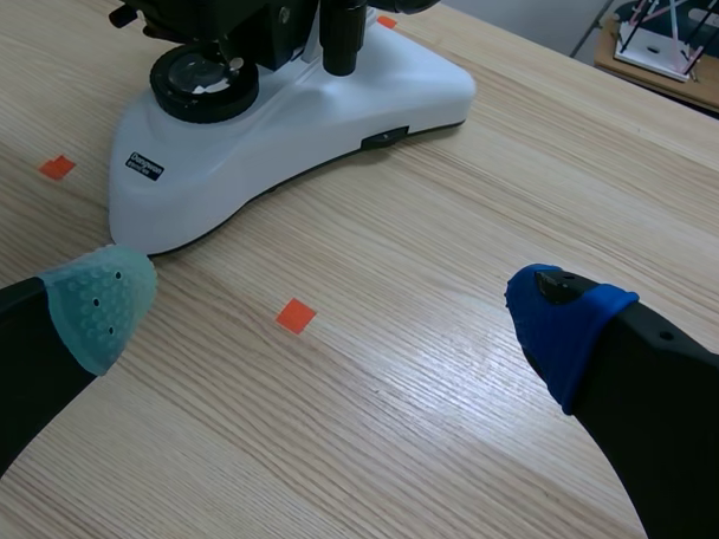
In terms of distance to the camera, which is greater: pixel (388, 434) or pixel (7, 92)? -> Pixel (7, 92).
Please tell me the depth of pixel (630, 177) as seen from the camera. -> About 393 mm.
Work out whether pixel (324, 132) or pixel (75, 7) is the more distant one. -> Pixel (75, 7).
